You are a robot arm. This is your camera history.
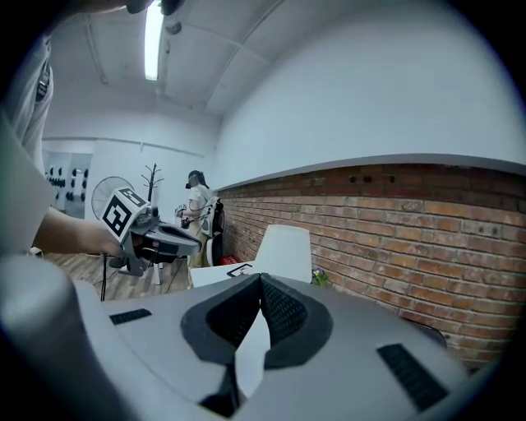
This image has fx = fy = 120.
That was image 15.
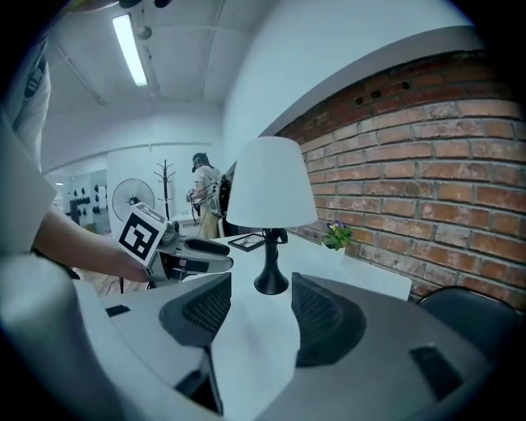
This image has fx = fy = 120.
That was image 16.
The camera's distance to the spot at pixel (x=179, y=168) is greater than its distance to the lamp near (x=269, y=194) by 1751 mm.
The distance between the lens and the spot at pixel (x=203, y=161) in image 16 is 1197 mm.
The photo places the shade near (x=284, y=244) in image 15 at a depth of 378 mm.
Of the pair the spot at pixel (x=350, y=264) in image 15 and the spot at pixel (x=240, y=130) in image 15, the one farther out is the spot at pixel (x=240, y=130) in image 15.
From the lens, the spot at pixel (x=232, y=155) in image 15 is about 1503 mm away.
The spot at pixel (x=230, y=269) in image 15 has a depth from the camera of 756 mm.
